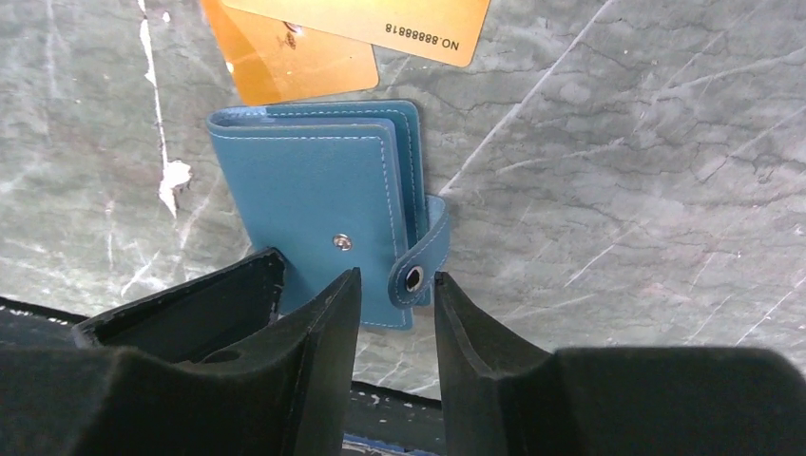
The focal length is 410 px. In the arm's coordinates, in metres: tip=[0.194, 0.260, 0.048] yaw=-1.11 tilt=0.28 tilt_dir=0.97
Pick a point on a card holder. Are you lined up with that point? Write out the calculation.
Card holder: pixel (320, 161)
Spot straight below the gripper: (397, 264)
Error right in the image ≈ -0.030 m
Error up in the image ≈ 0.035 m
Image right, in the arm's axes = (cos(yaw), sin(yaw)) = (cos(-1.11), sin(-1.11)) = (0.445, -0.896)
Image up, in the arm's axes = (-sin(yaw), cos(yaw)) = (0.896, 0.445)
Move = error right × image right + error up × image up = -0.030 × (0.445, -0.896) + 0.035 × (0.896, 0.445) = (0.018, 0.042) m
Goal = tip + move = (0.194, 0.260) + (0.018, 0.042) = (0.212, 0.302) m
Distance to move = √(0.018² + 0.042²) = 0.046 m
Lined up (within 0.02 m)? 0.046 ≥ 0.02, so no
